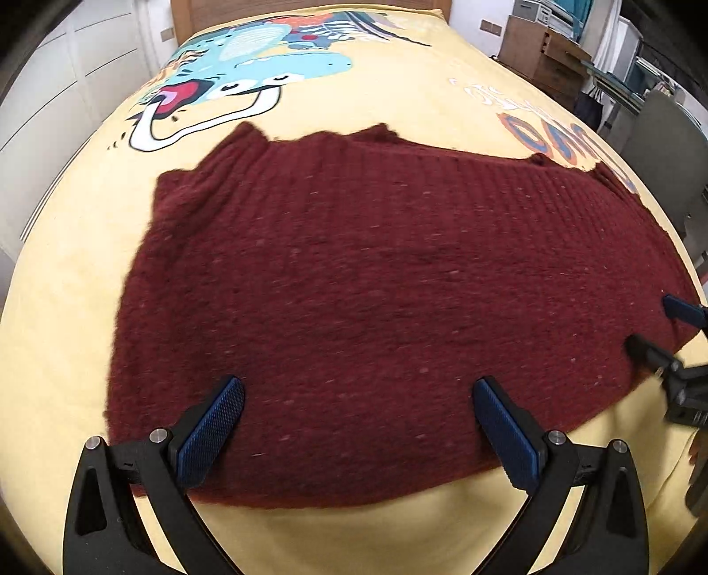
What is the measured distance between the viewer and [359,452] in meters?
0.096

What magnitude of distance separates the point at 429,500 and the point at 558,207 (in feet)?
0.703

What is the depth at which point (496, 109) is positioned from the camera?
0.269m

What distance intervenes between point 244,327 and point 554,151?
362mm

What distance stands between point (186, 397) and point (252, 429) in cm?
3.4

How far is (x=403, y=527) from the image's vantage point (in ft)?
0.285

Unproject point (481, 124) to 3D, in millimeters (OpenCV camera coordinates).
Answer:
(136, -186, 233)

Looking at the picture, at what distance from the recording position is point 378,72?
310 mm

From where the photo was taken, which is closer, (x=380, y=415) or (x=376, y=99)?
(x=380, y=415)

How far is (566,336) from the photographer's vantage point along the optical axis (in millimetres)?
122

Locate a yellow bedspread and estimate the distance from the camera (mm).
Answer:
(398, 105), 239 mm

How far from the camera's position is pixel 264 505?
0.283 ft

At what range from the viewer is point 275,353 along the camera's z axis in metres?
0.111

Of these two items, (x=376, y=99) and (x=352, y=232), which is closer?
(x=352, y=232)

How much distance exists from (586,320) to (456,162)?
0.461 feet

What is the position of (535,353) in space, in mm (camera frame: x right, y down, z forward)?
(93, 31, 118)

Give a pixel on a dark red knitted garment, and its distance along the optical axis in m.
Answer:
[376, 288], 0.125 m

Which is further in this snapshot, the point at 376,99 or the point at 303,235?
the point at 376,99

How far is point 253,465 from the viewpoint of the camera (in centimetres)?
9.0
